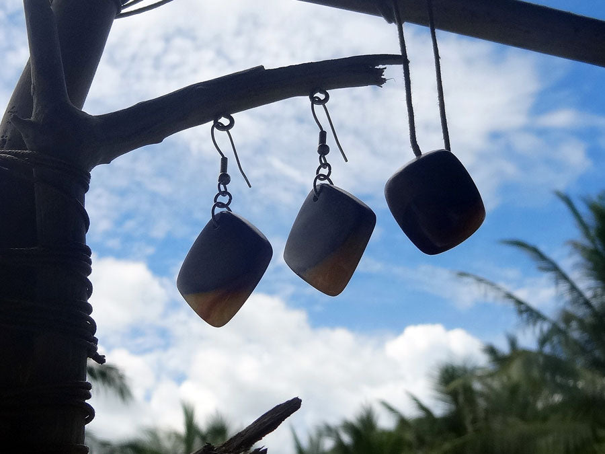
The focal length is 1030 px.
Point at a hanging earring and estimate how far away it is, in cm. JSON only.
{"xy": [223, 254], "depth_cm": 26.1}
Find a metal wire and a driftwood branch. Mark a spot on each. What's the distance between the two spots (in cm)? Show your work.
Metal wire: pixel (327, 114), depth ~ 26.6 cm
Driftwood branch: pixel (232, 97), depth ~ 25.7 cm
Offset across the image ~ 2.4 cm
Depth offset = 26.6 - 25.7 = 0.9 cm
Distance = sqrt(offset across the image**2 + depth offset**2) = sqrt(2.4**2 + 0.9**2) = 2.6 cm
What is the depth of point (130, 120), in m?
0.251
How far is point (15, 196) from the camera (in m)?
0.242
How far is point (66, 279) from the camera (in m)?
0.236
